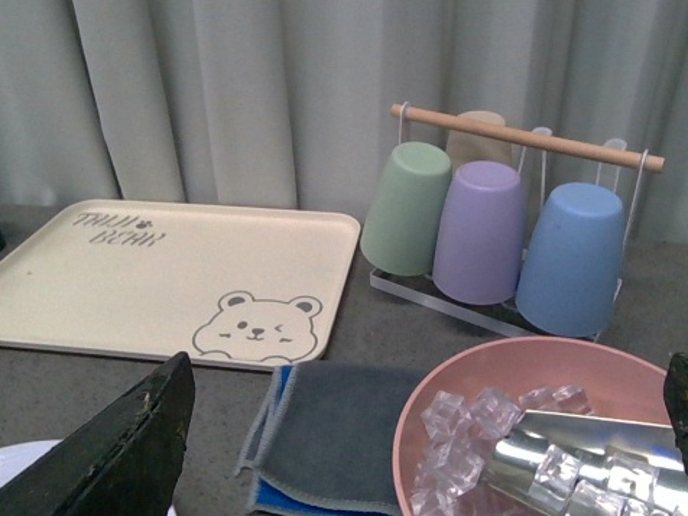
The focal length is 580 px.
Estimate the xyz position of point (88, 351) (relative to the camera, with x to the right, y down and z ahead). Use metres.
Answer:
(-0.230, 0.085, 0.531)

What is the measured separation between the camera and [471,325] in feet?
1.80

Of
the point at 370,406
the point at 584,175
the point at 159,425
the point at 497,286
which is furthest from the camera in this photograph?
the point at 584,175

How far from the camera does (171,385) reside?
91mm

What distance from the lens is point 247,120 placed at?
0.66 meters

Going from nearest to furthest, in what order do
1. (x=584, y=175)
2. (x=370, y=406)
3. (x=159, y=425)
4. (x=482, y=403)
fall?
(x=159, y=425), (x=482, y=403), (x=370, y=406), (x=584, y=175)

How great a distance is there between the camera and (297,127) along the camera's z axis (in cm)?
68.3

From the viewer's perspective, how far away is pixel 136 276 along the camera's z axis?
632mm

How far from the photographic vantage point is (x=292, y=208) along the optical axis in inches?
28.96

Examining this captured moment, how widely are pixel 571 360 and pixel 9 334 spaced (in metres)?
0.50

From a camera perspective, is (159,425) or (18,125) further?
(18,125)

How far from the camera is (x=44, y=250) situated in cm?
68.3

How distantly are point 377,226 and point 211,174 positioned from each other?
0.970 ft

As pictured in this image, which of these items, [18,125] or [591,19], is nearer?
[591,19]

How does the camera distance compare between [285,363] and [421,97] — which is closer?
[285,363]

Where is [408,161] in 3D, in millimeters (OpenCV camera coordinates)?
(55, -83, 488)

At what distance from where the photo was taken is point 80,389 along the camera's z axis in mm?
498

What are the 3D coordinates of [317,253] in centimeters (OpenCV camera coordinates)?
(-3.0, -0.5, 66.1)

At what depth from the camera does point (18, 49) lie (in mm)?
650

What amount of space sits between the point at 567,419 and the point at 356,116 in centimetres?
42.3

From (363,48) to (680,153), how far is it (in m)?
0.39

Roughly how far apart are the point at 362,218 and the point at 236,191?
161 millimetres

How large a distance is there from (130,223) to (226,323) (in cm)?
25.0
